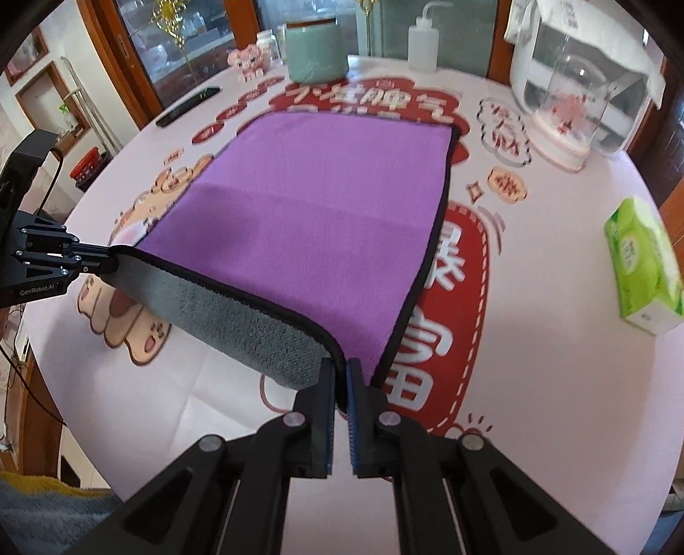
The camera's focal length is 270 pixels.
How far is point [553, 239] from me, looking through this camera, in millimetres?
215 millimetres

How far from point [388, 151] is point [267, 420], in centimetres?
28.5 centimetres

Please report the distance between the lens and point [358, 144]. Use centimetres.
28.7 centimetres

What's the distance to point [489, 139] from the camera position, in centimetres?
29.7 centimetres

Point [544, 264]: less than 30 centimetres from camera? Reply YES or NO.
YES

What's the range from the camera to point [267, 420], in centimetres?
16.5 centimetres

